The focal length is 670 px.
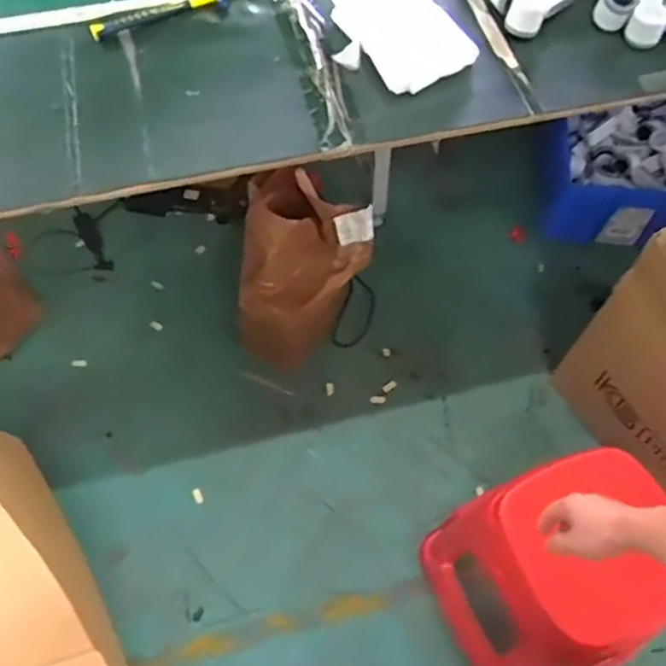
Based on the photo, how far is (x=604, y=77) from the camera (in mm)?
1092

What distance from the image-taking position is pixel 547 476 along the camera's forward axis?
1.073 m

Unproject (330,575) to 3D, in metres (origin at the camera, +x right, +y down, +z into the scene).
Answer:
(-0.007, 0.540, 1.490)

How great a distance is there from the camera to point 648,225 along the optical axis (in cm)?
171.6

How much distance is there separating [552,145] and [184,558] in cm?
133.2

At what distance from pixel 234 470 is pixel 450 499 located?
0.500 metres

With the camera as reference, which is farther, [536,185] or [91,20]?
[536,185]

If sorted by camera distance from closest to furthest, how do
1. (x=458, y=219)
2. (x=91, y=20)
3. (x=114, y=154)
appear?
(x=114, y=154) < (x=91, y=20) < (x=458, y=219)

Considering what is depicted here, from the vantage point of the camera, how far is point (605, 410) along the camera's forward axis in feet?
4.773

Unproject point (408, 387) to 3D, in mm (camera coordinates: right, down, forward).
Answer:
(188, 135, 1665)

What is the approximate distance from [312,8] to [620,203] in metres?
0.983

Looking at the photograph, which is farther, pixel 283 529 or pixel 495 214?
pixel 495 214

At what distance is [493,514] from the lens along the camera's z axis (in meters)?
1.141

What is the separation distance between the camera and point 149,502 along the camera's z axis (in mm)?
1472

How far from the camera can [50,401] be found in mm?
1706

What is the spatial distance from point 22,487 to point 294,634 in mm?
607

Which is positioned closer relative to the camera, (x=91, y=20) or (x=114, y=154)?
(x=114, y=154)

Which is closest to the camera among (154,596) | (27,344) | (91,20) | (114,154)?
(114,154)

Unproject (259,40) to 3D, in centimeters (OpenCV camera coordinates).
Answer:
(-12.5, -49.9, 114.0)

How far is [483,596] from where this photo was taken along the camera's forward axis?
118.3 cm

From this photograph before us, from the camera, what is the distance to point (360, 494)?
154.4 centimetres

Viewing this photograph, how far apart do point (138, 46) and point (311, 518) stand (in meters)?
1.033

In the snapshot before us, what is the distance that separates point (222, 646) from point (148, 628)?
0.516ft
